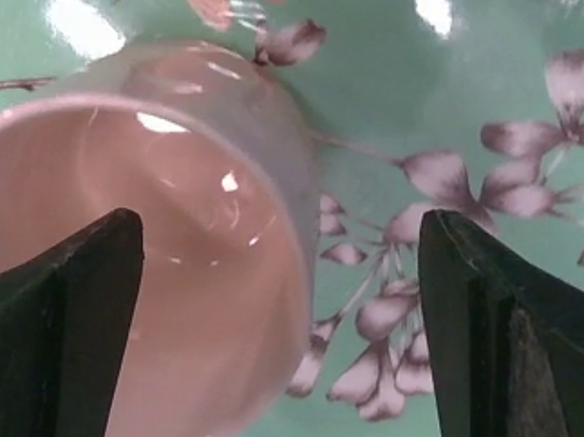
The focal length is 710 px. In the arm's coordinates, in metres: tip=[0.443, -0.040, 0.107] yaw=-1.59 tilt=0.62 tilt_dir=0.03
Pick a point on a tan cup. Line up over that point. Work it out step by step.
Tan cup: pixel (234, 260)
Where the gripper would land: (294, 128)
Gap right in the picture ≈ -0.020 m
Gap up in the picture ≈ -0.043 m
Picture right, in the arm's axes = (cos(yaw), sin(yaw)) = (cos(-1.59), sin(-1.59)) = (-0.019, -1.000)
Picture up, in the arm's axes = (-sin(yaw), cos(yaw)) = (1.000, -0.019)
Move = gap right · picture right + gap up · picture up = -0.020 · (-0.019, -1.000) + (-0.043) · (1.000, -0.019) = (-0.043, 0.021) m
Target = tip + move = (0.443, -0.040) + (-0.043, 0.021) = (0.400, -0.019) m
Distance to move = √((-0.043)² + 0.021²) = 0.048 m
Already lined up (within 0.02 m)? 0.048 ≥ 0.02, so no
